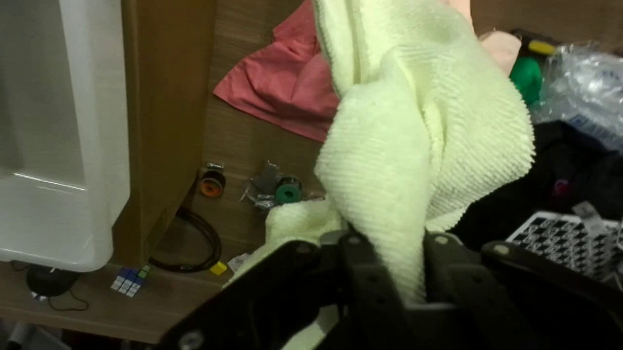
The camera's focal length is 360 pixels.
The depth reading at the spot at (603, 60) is 51 cm.
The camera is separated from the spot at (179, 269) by 89 cm.
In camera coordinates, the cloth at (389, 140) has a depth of 14 cm.
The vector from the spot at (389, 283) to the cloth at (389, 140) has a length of 6 cm.
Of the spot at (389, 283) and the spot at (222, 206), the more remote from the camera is the spot at (222, 206).
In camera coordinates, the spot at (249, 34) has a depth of 58 cm.
